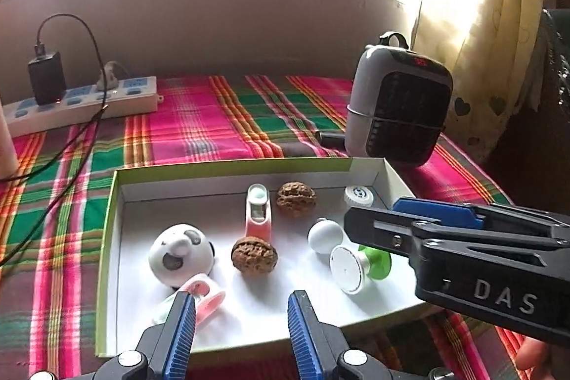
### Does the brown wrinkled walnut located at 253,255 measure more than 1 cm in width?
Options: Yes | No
Yes

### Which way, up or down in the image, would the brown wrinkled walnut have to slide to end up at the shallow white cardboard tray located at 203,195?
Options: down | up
up

